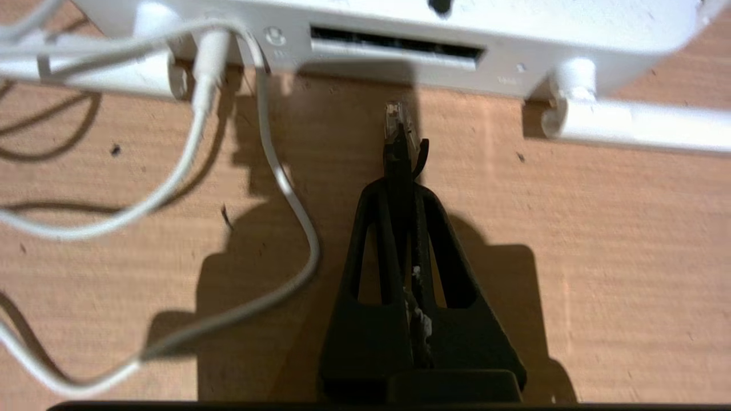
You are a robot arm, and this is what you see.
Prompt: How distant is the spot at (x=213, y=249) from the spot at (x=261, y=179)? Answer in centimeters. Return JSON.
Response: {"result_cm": 2.6}

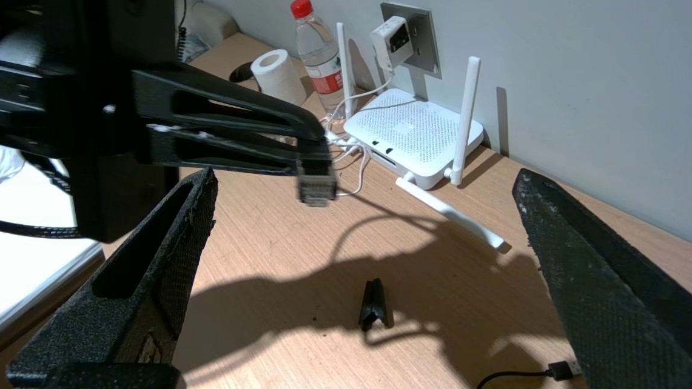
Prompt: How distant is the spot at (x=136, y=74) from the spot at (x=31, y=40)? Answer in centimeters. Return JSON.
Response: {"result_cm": 4.5}

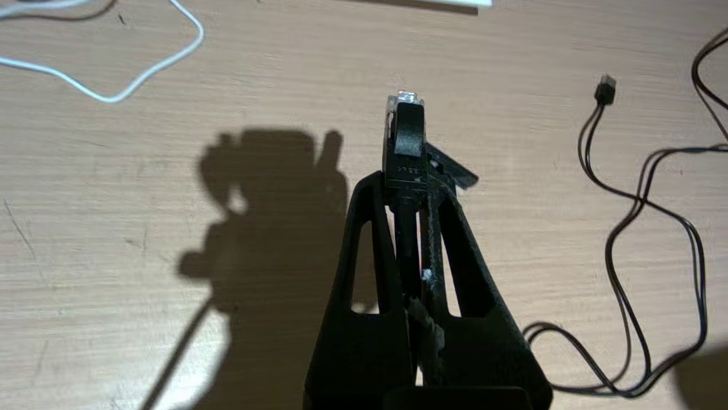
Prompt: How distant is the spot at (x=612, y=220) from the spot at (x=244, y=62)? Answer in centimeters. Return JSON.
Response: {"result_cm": 29.3}

